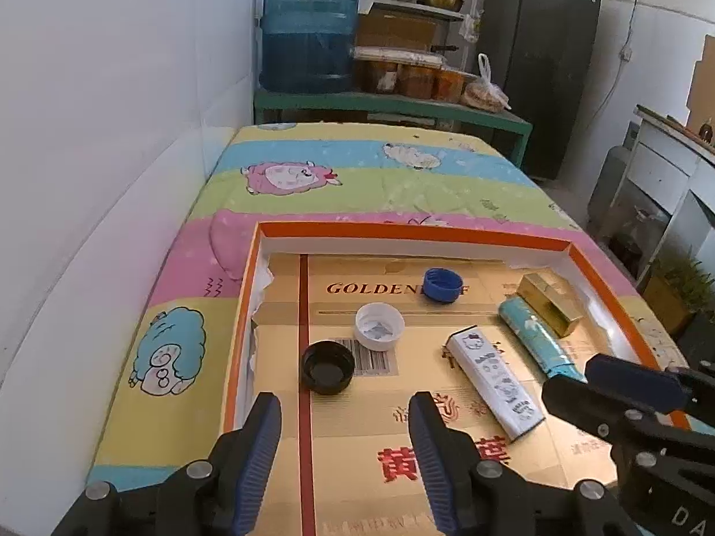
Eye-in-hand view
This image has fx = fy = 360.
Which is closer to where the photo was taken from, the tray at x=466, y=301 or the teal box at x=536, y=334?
teal box
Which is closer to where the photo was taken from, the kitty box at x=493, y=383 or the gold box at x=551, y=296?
kitty box
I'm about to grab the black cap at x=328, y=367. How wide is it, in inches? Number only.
1.2
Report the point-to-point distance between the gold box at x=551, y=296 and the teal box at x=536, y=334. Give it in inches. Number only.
1.9
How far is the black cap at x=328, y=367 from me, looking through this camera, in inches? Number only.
7.8
